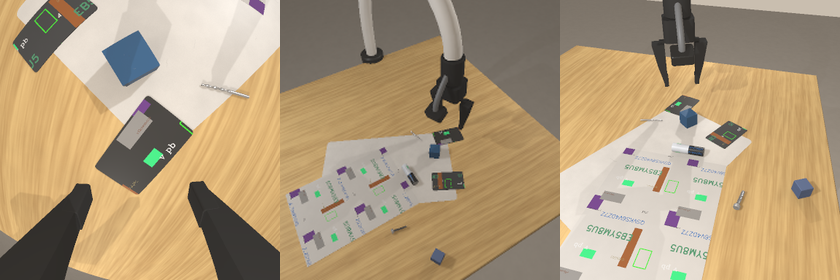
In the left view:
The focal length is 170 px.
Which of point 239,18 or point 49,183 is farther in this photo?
point 49,183

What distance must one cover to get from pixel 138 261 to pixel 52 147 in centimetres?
20.6

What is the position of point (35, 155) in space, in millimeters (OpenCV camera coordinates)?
(-116, 18, 159)

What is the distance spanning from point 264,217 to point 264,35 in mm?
240

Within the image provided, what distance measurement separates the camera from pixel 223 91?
13.5 centimetres

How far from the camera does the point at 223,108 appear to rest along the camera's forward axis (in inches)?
5.50

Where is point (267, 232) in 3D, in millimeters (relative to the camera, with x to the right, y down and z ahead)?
(217, 156, 195)

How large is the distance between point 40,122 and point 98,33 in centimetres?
10.3

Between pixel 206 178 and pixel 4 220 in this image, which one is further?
pixel 4 220

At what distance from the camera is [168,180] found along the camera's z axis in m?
0.16

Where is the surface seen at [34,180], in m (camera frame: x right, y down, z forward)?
(-0.127, 0.049, 0.169)

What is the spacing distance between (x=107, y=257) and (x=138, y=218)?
0.343 feet

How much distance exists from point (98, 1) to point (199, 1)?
92 mm

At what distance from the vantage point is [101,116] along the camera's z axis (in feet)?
0.48

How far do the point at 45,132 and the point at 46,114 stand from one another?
0.062ft

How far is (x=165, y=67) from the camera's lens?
0.13 meters

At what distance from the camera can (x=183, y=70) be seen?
0.13 m

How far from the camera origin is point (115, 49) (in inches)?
3.97

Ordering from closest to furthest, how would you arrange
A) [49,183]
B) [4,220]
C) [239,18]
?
[239,18], [49,183], [4,220]

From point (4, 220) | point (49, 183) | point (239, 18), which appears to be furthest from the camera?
point (4, 220)

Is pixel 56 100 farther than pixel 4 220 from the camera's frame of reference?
No

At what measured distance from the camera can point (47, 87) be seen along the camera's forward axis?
0.14 meters

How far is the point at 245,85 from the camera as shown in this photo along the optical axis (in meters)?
0.13
